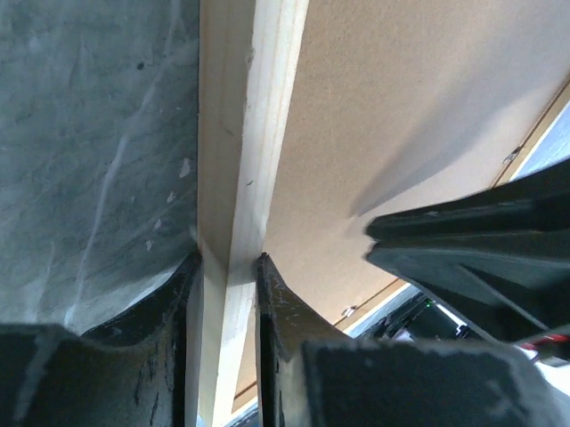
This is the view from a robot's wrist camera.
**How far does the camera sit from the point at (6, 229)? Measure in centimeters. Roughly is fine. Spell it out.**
Nine centimetres.

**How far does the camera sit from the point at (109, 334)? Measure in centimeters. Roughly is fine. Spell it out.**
Seven centimetres.

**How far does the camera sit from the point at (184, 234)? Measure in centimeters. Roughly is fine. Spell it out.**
Fourteen centimetres.

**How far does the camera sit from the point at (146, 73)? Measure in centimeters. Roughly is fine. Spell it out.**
Nine centimetres.

